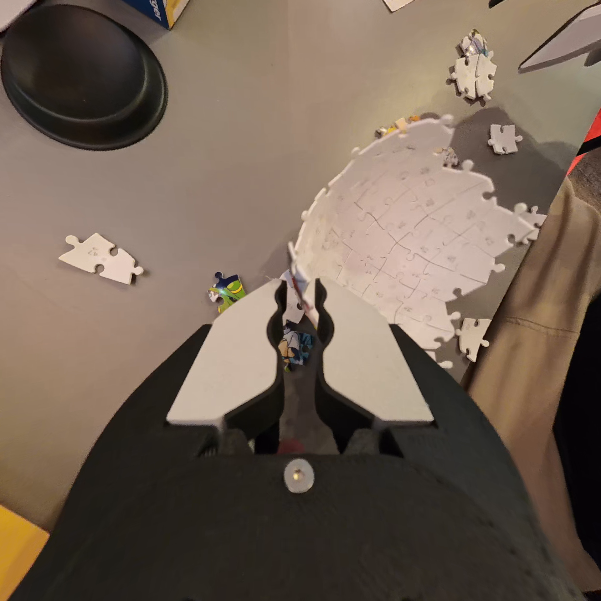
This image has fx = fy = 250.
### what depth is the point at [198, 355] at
80 millimetres.

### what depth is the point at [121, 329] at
161 millimetres.

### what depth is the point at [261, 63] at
192 millimetres.

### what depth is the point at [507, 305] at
269 millimetres.

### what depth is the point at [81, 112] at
152 millimetres.

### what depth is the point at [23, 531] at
139 millimetres.

